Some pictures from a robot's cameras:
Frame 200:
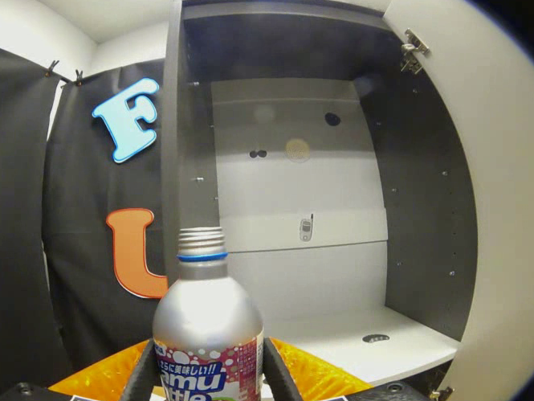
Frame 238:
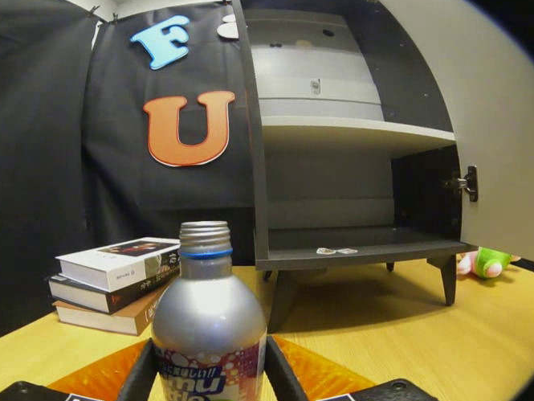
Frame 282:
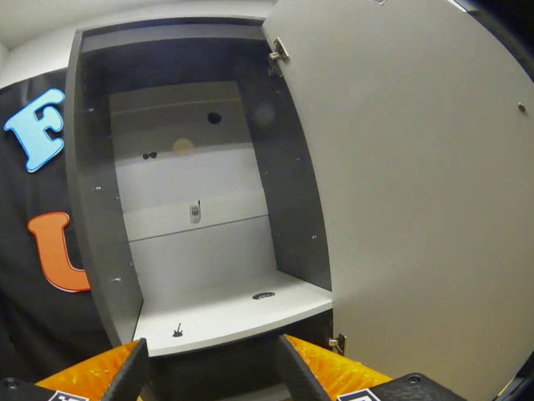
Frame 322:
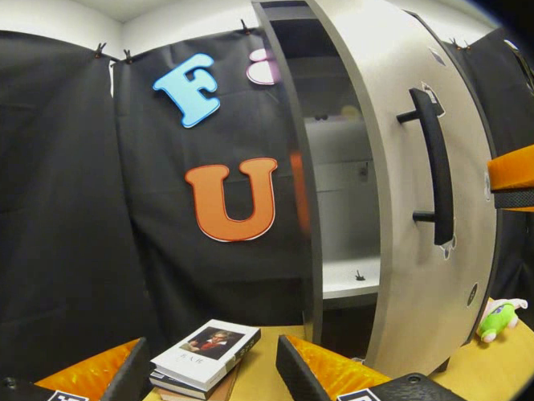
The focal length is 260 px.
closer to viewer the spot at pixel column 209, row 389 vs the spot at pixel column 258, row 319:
spot at pixel column 209, row 389
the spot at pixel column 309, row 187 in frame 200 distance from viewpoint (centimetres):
51
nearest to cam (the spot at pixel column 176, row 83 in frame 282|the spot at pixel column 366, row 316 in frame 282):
spot at pixel column 366, row 316 in frame 282
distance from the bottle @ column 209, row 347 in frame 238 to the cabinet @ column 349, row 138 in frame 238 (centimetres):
40
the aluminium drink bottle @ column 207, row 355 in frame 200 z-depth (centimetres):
9
